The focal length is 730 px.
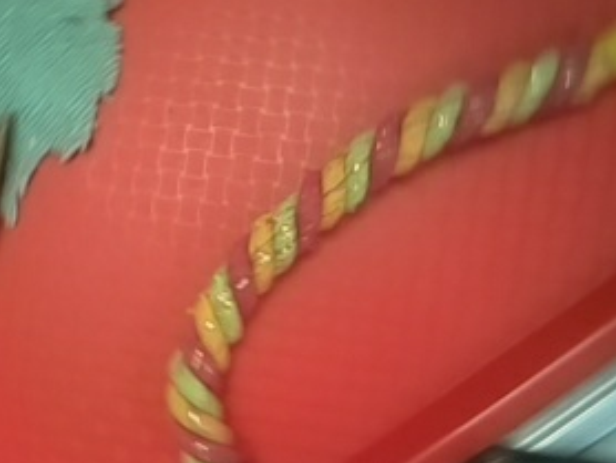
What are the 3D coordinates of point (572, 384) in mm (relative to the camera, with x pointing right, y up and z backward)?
(84, -48, -243)

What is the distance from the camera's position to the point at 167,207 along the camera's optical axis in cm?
25.7

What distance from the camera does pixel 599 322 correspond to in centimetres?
24.7

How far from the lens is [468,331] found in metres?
0.252

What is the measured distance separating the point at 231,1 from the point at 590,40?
120 millimetres

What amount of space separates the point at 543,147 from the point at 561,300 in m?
0.050

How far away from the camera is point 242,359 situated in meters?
0.251

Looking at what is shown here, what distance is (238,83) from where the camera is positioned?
26.1cm

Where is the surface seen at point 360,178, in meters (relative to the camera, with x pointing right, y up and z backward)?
(0.017, 0.017, -0.245)

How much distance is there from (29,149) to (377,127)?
12.2 cm

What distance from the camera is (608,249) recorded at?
0.256 metres

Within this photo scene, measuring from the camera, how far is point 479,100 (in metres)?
0.252

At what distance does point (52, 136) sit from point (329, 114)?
0.321 ft

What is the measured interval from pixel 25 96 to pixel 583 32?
19.1 centimetres

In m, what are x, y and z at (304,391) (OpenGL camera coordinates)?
(0.000, -0.054, -0.250)

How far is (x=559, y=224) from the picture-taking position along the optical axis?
25.6 cm

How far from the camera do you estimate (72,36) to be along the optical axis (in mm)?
258

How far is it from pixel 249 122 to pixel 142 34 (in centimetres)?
5.1
